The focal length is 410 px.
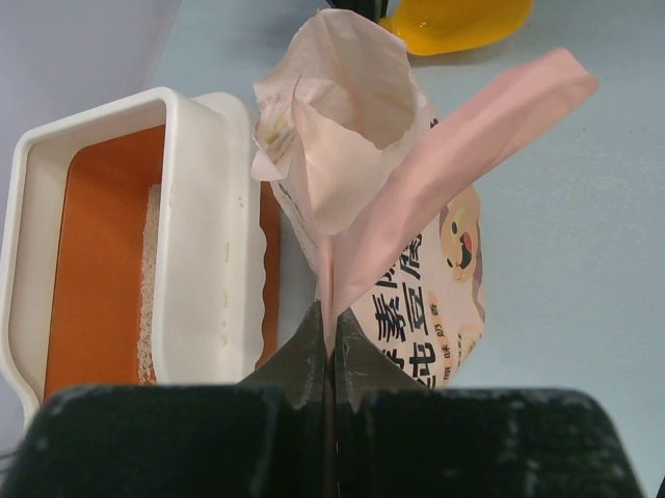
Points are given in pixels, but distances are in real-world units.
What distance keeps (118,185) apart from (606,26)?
0.55 meters

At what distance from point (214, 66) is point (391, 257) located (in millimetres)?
536

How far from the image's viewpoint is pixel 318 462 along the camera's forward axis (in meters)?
0.06

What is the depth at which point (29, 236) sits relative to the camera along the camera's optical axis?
1.390 ft

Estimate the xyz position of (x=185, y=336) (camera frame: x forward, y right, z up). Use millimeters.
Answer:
(310, -115, -65)

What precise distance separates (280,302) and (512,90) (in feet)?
1.26

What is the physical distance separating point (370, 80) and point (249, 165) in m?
0.19

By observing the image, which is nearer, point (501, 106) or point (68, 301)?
point (501, 106)

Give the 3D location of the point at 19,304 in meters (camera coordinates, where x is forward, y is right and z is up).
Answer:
(0.411, -0.324, -0.053)

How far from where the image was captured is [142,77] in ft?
1.97

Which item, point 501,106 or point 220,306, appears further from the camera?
point 220,306

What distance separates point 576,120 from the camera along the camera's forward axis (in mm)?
345

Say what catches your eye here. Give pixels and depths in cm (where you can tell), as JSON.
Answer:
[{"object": "litter", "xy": [149, 280]}, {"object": "box", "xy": [208, 239], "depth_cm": 33.4}]

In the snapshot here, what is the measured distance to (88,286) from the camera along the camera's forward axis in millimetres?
483

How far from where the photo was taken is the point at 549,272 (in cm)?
33.9

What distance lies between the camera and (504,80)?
3.84 inches

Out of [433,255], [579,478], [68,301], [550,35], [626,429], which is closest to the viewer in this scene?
[579,478]

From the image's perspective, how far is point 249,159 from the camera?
1.166 feet
